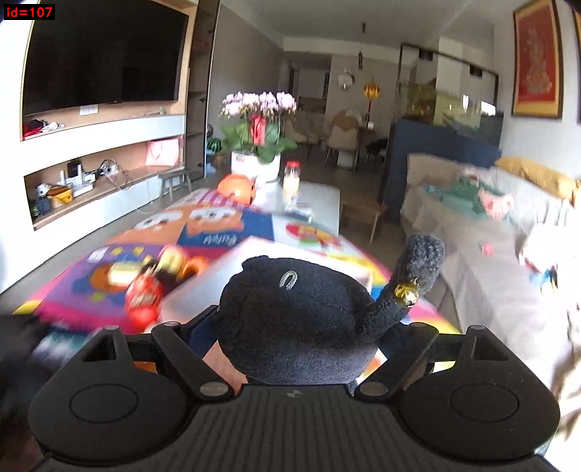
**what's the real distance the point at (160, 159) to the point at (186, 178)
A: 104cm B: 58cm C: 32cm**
C: 32cm

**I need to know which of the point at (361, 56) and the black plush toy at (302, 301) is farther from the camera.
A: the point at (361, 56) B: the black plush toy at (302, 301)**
A: the point at (361, 56)

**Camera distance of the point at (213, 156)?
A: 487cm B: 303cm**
B: 303cm

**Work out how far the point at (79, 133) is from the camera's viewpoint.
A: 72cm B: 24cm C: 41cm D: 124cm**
D: 124cm

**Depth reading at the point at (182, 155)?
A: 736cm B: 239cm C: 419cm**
B: 239cm

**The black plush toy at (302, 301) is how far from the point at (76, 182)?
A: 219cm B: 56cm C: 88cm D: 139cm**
A: 219cm

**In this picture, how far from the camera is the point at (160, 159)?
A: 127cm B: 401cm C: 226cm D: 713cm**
C: 226cm

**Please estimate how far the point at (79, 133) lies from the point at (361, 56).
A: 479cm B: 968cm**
A: 479cm

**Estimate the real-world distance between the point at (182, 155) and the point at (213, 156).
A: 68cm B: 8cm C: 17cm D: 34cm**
A: 68cm

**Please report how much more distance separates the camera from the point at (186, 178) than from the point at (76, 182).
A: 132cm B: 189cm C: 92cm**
C: 92cm

